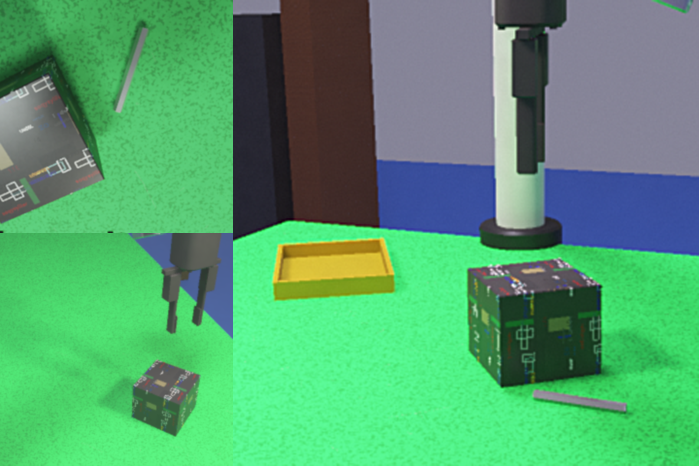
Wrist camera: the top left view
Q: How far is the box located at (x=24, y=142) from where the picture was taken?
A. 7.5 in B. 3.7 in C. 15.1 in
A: A.
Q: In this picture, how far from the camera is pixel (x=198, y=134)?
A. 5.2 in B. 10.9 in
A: B.
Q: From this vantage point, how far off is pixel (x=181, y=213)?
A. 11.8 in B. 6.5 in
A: A.
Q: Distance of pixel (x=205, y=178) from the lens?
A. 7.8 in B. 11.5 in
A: B.
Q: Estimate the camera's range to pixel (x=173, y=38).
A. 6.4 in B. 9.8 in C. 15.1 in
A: B.
